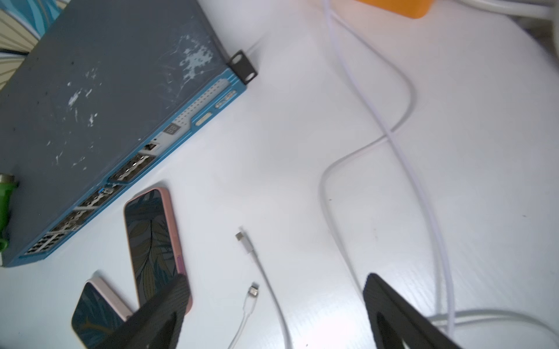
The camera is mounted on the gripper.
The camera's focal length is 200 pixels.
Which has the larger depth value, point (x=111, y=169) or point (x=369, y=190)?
point (x=111, y=169)

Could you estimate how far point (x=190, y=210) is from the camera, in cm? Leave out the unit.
24.9

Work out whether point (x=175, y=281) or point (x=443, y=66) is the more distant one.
point (x=443, y=66)

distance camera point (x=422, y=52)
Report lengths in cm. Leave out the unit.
18.4

